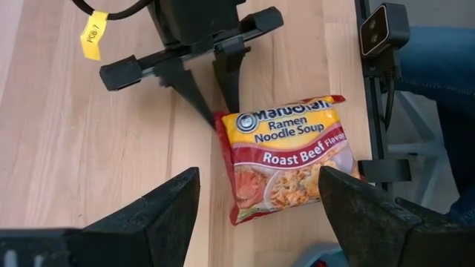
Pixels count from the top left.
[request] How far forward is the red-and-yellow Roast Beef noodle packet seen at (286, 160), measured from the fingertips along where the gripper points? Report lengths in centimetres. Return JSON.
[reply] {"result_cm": 11.0}
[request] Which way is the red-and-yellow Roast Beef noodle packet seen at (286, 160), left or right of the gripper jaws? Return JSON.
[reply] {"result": "right"}
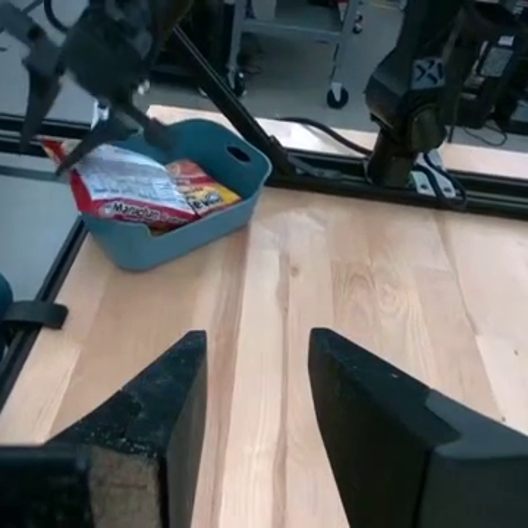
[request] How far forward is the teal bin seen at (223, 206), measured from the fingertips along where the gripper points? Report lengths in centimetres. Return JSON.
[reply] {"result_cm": 40.8}
